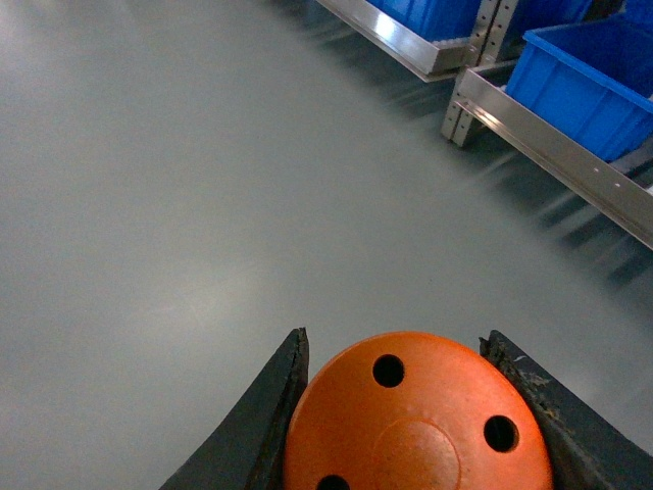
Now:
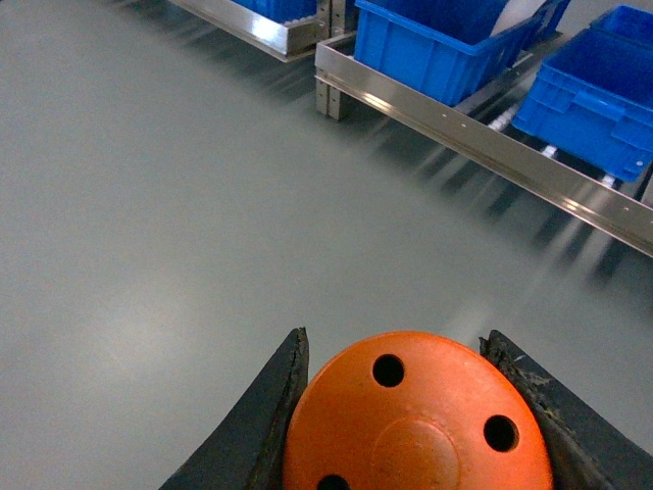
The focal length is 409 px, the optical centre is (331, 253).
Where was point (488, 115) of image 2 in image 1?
[647, 179]
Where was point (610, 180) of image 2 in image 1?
out of view
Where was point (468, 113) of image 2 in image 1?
[626, 173]
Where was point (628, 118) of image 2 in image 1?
out of view
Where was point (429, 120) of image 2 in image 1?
[575, 171]
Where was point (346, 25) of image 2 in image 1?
[499, 54]
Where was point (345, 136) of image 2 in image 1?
[465, 164]
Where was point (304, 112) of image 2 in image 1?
[426, 133]
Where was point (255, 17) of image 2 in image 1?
[404, 32]
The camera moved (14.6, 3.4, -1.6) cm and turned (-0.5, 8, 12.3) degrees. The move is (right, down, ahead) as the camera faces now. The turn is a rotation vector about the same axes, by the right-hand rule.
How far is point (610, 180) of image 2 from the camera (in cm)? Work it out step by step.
Same point in image 1: out of view, so can't triangulate
Depth by eye ≈ 97.6 cm
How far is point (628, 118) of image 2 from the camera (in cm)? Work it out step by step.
Same point in image 1: out of view, so can't triangulate
Depth by eye ≈ 89.8 cm
